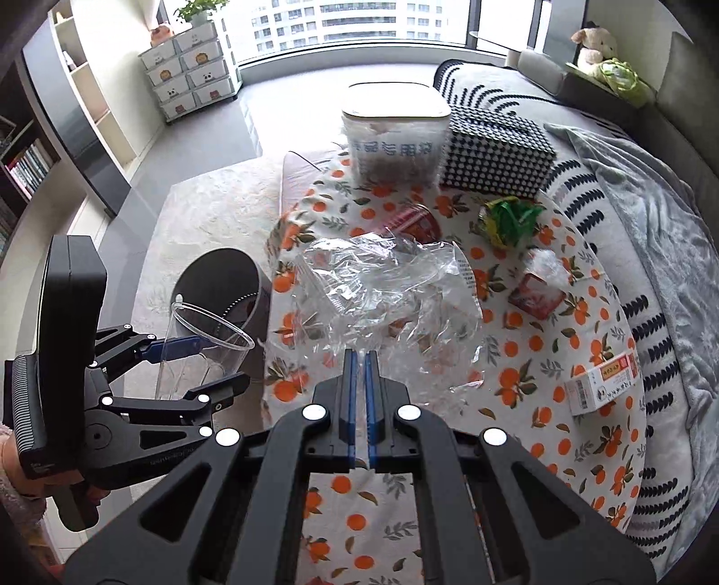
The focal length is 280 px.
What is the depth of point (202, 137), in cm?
141.2
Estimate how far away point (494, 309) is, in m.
0.315
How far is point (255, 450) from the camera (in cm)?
6.6
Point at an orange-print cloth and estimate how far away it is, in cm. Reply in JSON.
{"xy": [368, 515], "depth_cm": 21.5}
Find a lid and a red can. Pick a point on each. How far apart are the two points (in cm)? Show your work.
Lid: at (380, 98), depth: about 32.2 cm
Red can: at (413, 220), depth: about 30.5 cm
Difference across the image: about 19.3 cm
Depth difference = 32.2 - 30.5 = 1.7 cm
Straight-line distance = sqrt(difference across the image^2 + depth difference^2) = sqrt(19.3^2 + 1.7^2) = 19.4 cm
